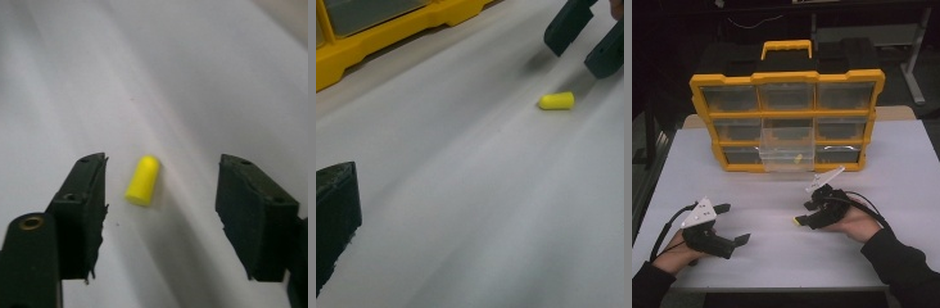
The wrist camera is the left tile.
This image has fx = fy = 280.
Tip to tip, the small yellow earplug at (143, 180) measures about one inch.
